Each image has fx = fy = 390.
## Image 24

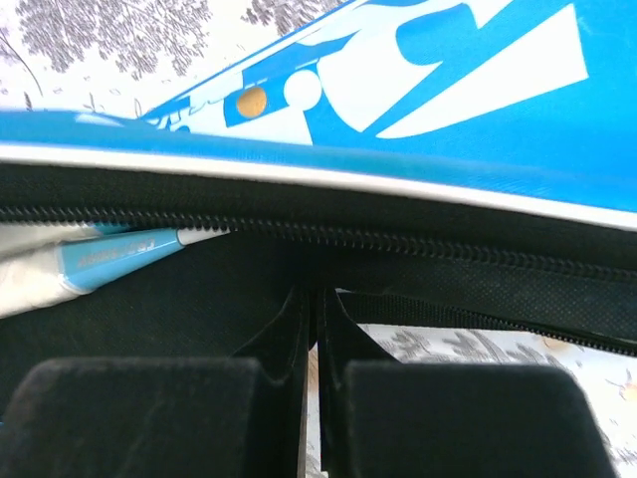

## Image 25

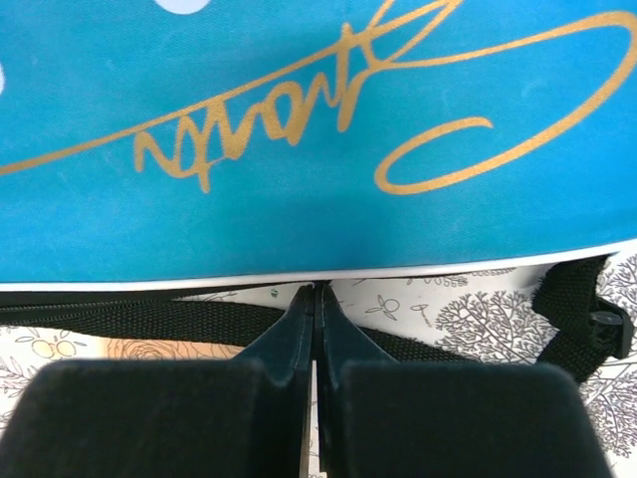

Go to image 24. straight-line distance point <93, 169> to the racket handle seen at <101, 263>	0.089m.
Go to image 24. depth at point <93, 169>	0.077m.
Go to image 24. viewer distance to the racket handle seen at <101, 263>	0.153m.
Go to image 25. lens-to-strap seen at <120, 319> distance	0.156m.
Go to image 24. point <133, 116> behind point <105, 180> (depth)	0.145m.
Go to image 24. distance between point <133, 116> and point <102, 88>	0.026m.
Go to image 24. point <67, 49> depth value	0.225m.
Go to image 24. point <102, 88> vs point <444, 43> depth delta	0.097m.
